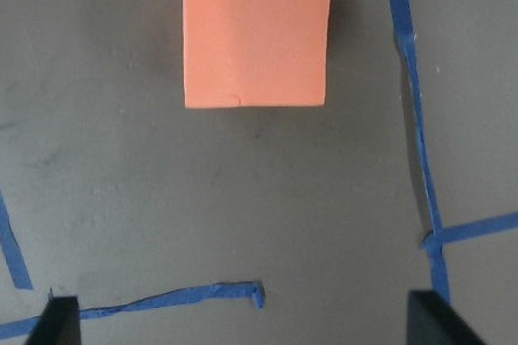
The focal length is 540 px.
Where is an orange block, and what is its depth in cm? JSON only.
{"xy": [256, 16], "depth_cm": 22.2}
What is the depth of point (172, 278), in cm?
31.4
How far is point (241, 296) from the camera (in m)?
0.318
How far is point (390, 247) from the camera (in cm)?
31.2
